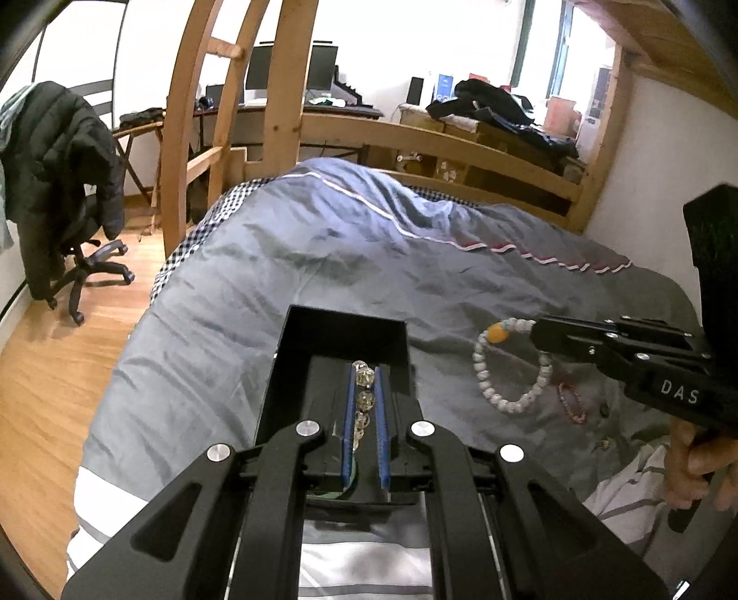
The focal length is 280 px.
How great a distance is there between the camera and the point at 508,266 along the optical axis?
498mm

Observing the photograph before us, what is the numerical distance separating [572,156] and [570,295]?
2.330 ft

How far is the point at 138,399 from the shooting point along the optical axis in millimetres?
170

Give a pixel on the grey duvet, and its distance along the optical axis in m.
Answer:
(300,258), 0.345 m

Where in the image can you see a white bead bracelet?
(512, 369)

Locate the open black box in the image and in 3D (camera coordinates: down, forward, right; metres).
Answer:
(295,350), at (0.046, 0.293, -0.076)

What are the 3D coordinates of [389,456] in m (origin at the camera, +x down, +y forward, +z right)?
(0.042, 0.072, 0.007)

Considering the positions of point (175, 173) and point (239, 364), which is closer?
point (239, 364)

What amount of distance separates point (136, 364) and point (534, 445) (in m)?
0.423

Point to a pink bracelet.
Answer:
(569,404)

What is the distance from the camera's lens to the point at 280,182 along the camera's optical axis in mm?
419

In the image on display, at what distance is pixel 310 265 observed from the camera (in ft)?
1.145

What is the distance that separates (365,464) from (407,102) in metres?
1.955

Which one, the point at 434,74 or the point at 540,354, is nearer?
the point at 540,354

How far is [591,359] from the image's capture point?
110 mm

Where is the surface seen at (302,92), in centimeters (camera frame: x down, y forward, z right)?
(-53.7, 55.2, -16.0)

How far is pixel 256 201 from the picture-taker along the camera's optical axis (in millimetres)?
374

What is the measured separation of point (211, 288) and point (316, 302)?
0.408ft

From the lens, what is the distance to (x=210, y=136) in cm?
146.5

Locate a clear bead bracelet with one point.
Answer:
(364, 393)

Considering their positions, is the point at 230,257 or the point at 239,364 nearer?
the point at 239,364

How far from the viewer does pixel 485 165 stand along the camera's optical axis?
73.3cm
